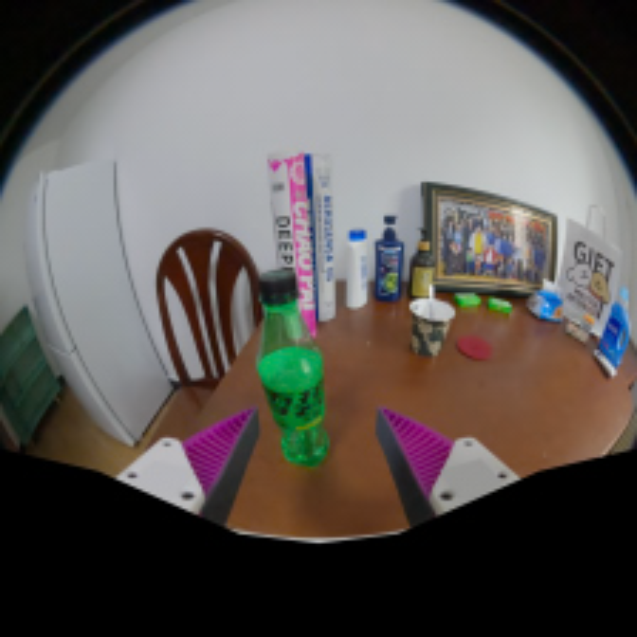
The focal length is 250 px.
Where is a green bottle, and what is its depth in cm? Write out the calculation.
Pixel: (288, 362)
Edges: (263, 377), (320, 360)
Apparent span = √((320 - 263)² + (377 - 360)²) = 59 px
Real span ≈ 5.2 cm
Depth = focal length × real span / apparent span = 250 × 5.2 / 59 = 22.0 cm
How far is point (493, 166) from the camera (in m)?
0.576
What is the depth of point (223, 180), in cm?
75.6
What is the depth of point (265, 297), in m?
0.186
